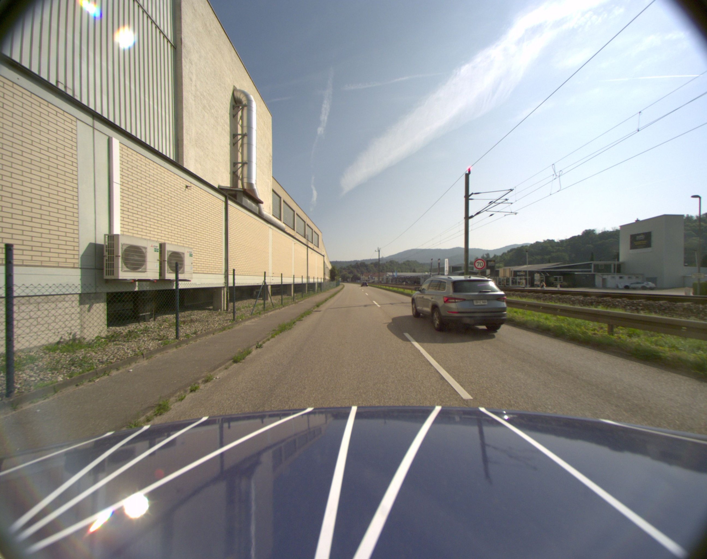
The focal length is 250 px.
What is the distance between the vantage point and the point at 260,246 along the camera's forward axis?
45.2ft

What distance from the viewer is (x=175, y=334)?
269 inches

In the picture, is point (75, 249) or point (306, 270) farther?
point (306, 270)

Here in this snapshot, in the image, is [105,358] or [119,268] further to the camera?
[119,268]

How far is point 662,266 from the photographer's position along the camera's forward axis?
49690 millimetres

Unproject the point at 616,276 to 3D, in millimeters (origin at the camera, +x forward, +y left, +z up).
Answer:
(53083, -55990, 1171)

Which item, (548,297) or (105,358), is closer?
(105,358)

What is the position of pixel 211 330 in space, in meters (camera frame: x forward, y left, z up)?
(7.35, 4.25, -1.43)

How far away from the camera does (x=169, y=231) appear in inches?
290

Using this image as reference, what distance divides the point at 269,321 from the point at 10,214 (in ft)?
23.3

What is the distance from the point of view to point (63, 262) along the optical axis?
4772 millimetres

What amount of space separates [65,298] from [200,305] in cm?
682

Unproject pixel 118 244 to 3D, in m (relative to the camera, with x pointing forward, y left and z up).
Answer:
(5.34, 5.08, 0.82)

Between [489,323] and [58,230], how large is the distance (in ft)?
27.5

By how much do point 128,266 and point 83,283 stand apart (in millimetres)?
776

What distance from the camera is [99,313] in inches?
214

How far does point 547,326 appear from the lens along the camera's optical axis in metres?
4.66

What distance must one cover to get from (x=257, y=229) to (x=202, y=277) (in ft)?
17.3

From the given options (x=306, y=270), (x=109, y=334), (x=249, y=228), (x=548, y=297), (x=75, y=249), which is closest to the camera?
(x=75, y=249)

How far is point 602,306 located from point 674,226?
6821 cm

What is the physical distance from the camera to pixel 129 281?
556 cm

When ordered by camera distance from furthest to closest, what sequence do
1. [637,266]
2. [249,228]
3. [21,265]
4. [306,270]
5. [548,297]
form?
[637,266] → [306,270] → [548,297] → [249,228] → [21,265]

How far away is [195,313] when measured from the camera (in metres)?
9.87
